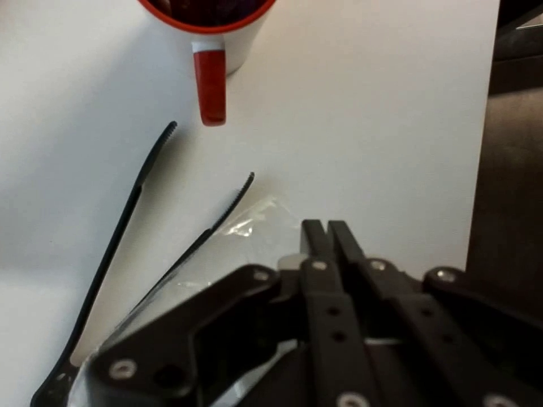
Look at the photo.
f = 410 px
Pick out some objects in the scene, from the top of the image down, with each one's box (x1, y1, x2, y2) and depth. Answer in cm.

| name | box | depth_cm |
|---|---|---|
| white and red mug | [139, 0, 275, 126] | 21.5 |
| clear plastic bag | [68, 196, 300, 407] | 32.3 |

